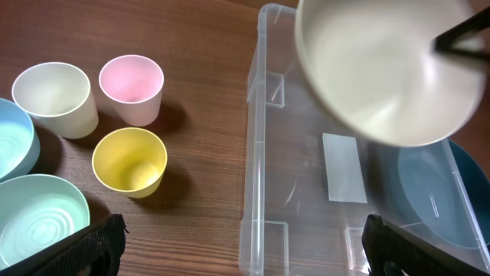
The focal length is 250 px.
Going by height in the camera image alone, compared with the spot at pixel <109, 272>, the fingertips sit higher.
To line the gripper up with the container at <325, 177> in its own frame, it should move 13.6 centimeters right and 17.2 centimeters down.
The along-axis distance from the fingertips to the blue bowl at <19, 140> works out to 21.6 centimeters.
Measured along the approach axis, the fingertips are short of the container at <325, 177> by 27.8 centimeters.
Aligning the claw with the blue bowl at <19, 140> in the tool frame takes 29.6 centimeters left and 7.2 centimeters down.
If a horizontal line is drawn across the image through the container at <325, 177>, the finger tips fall below it.
